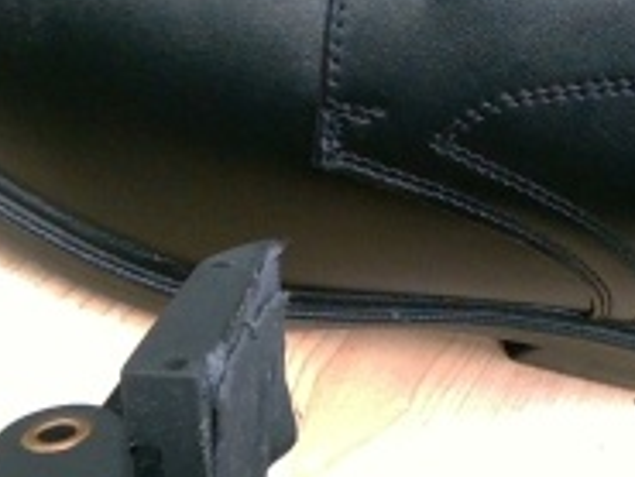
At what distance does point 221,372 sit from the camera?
78 millimetres

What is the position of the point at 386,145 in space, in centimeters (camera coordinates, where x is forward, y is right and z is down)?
(13.8, 1.3, -1.7)

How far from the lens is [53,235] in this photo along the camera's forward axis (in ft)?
0.518

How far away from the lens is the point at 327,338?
0.583ft

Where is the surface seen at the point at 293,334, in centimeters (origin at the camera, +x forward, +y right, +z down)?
(17.5, -0.5, 2.3)

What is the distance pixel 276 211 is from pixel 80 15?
0.047m

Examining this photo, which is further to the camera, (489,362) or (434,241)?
(489,362)

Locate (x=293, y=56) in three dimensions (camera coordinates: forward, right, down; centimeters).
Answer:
(13.5, -0.4, -3.2)

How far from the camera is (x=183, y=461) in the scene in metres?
0.075

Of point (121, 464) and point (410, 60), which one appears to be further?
point (410, 60)

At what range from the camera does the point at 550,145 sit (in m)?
0.134

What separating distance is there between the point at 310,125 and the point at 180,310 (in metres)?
0.060

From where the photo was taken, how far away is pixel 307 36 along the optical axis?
134 mm

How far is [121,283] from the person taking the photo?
164 millimetres

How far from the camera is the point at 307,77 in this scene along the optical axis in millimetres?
136

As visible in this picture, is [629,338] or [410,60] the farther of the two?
[629,338]

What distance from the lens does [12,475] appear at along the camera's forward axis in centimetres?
6.7

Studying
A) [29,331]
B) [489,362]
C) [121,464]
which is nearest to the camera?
[121,464]

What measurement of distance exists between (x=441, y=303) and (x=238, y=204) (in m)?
0.050

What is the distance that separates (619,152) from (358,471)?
0.296 feet

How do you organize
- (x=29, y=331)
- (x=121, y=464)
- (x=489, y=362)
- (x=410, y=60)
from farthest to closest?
(x=489, y=362) > (x=29, y=331) > (x=410, y=60) > (x=121, y=464)

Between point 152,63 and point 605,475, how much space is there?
151 millimetres

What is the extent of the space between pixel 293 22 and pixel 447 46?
0.090 feet
